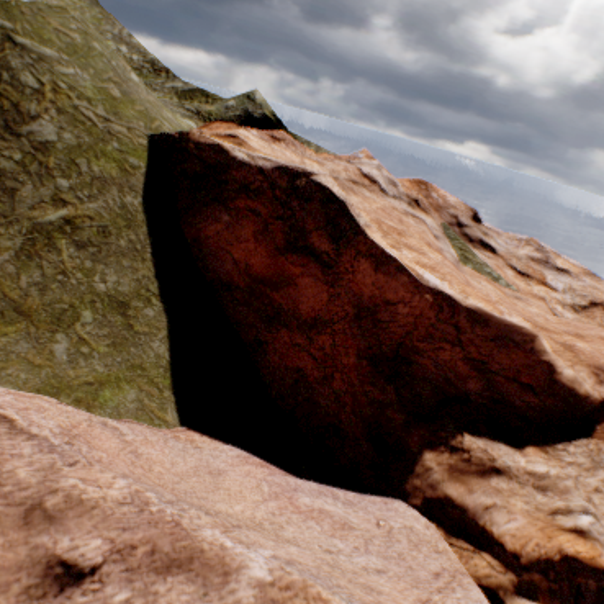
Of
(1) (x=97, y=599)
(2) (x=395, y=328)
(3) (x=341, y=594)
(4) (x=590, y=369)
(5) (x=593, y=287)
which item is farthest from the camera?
(5) (x=593, y=287)

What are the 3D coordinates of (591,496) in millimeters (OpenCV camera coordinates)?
(11628, 7902, 21293)

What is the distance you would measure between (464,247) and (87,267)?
84.4 ft

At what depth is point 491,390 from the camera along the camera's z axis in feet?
78.5

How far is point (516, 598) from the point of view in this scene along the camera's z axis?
1767 cm

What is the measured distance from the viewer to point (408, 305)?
2255 centimetres

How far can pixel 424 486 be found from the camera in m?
20.5

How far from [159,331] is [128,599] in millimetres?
12495

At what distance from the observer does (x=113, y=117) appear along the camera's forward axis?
2634cm

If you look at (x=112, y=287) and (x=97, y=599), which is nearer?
(x=97, y=599)

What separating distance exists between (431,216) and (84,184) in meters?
23.4

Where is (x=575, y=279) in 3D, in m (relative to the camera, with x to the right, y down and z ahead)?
(20.78, -1.64, 41.11)

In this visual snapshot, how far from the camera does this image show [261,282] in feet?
79.9

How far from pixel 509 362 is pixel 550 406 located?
122 inches

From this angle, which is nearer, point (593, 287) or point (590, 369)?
point (590, 369)

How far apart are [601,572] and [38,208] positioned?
24989 mm

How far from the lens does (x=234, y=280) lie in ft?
81.3

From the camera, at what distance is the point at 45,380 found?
57.7 feet

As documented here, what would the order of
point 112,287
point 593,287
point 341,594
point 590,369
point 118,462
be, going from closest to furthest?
1. point 341,594
2. point 118,462
3. point 112,287
4. point 590,369
5. point 593,287

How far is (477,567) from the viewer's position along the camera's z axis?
18597 millimetres

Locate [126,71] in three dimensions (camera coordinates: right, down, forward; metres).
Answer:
(-10.07, -13.11, 30.16)

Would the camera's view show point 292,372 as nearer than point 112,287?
No

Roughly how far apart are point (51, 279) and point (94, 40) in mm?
16066
